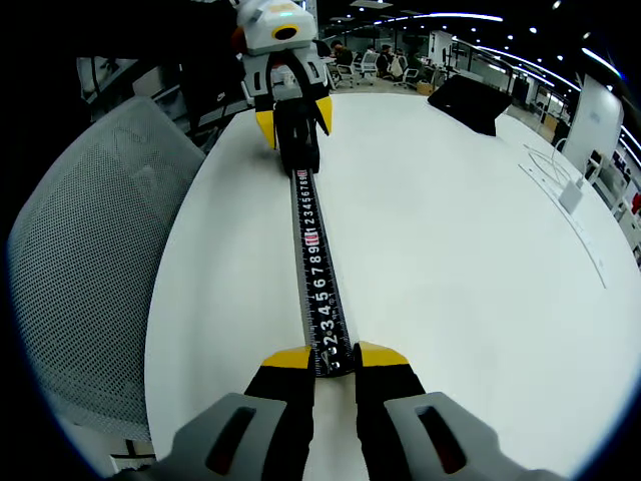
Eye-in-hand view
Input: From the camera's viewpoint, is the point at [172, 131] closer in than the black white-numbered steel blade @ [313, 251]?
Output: No.
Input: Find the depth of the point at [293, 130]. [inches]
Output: Looks like 7.9 inches.
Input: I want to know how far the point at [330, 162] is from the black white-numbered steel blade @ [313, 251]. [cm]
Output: Somewhere around 14.6 centimetres.
